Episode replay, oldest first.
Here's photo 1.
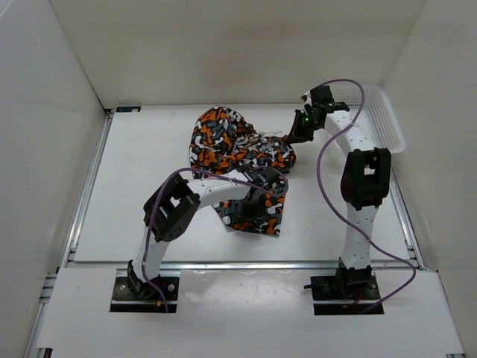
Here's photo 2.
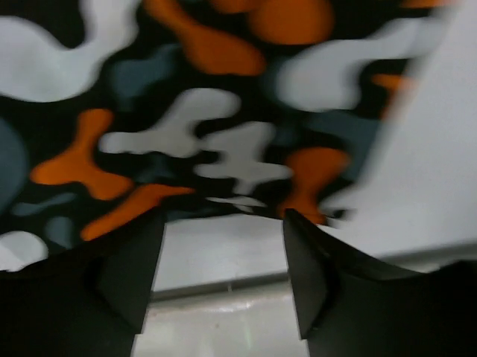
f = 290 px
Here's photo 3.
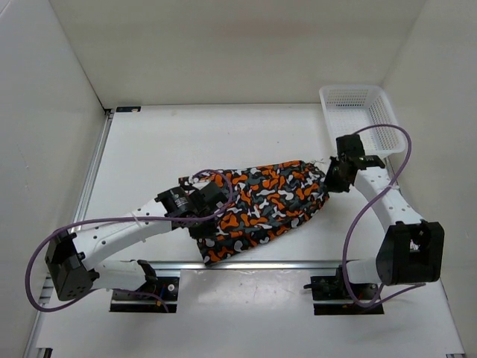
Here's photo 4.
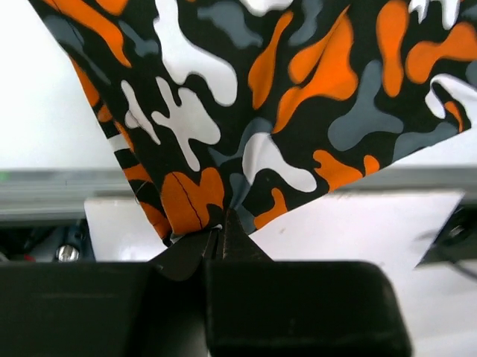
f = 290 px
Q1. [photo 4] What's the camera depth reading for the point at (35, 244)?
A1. It's roughly 271 mm from the lens.

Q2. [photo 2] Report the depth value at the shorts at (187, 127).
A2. That's 141 mm.

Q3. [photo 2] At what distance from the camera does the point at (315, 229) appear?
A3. Roughly 109 mm.

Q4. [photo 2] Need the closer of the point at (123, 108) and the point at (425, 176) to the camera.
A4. That would be the point at (123, 108).

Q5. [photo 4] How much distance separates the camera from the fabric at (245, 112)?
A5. That's 213 mm.

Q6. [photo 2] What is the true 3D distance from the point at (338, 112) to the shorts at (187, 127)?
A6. It comes to 74 mm.

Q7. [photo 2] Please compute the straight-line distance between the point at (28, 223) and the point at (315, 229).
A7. Around 168 mm.

